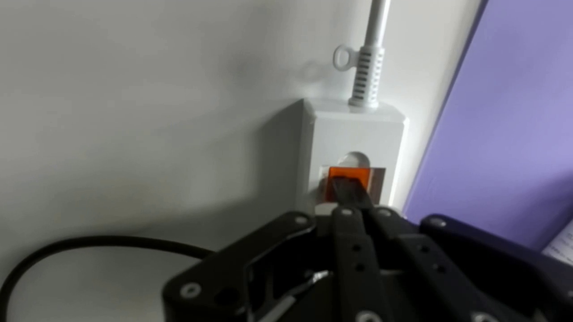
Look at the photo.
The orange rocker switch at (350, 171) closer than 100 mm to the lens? No
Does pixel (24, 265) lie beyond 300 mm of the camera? No
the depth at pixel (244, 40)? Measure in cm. I'd estimate 17.6 cm.
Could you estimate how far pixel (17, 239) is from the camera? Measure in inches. Its depth is about 8.6 in.
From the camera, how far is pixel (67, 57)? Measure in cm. I'd estimate 17.6 cm.
